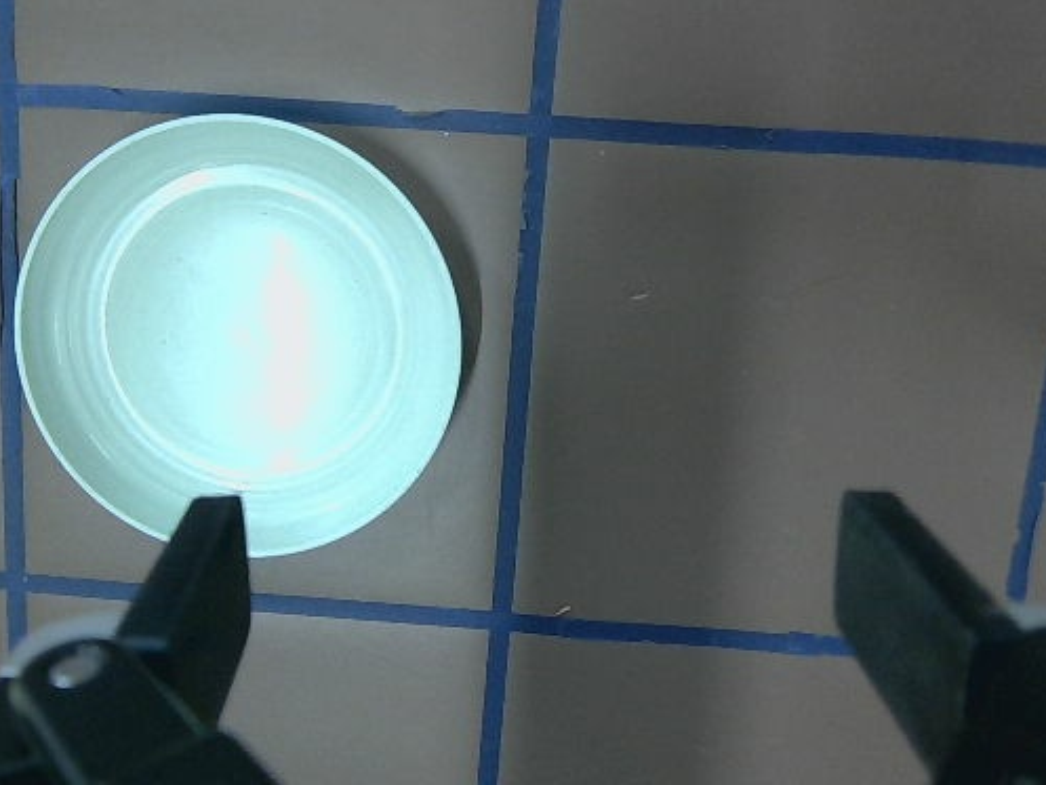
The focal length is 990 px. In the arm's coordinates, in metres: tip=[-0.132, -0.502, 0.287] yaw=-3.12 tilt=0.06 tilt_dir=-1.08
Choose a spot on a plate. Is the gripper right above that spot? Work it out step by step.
Plate: at (238, 327)
Going straight down, the gripper lands at: (527, 265)
Offset right in the image ≈ -0.131 m
Offset up in the image ≈ -0.025 m
Image right, in the arm's axes = (cos(yaw), sin(yaw)) = (cos(-3.12), sin(-3.12)) = (-1.000, -0.022)
Image up, in the arm's axes = (-sin(yaw), cos(yaw)) = (0.022, -1.000)
Move = offset right * image right + offset up * image up = -0.131 * (-1.000, -0.022) + (-0.025) * (0.022, -1.000) = (0.130, 0.028) m
Goal = tip + move = (-0.132, -0.502) + (0.130, 0.028) = (-0.002, -0.474) m
Distance to move = sqrt(0.130^2 + 0.028^2) = 0.133 m
Lined up (within 0.02 m)? 0.133 >= 0.02, so no
